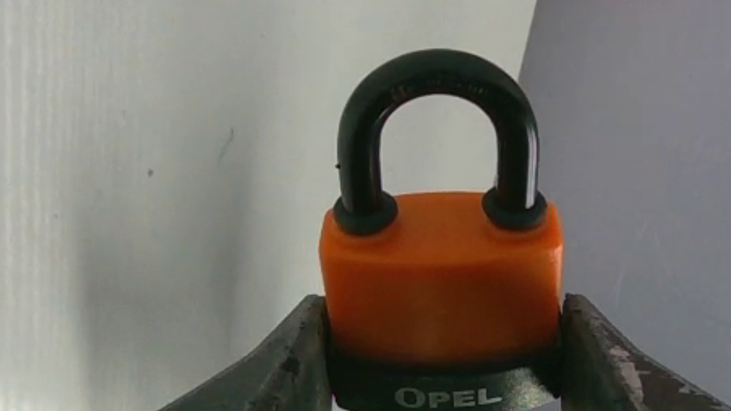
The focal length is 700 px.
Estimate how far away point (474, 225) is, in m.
0.120
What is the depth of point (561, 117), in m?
0.708
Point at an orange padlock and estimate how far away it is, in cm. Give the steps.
Location: (440, 261)
Opposite edges: (321, 236), (561, 236)
Span in the image = 561 − 321 = 240 px
Actual span ≈ 4.1 cm
Distance = focal length × actual span / span in the image = 700 × 4.1 / 240 = 12.0 cm
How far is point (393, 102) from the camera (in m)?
0.106
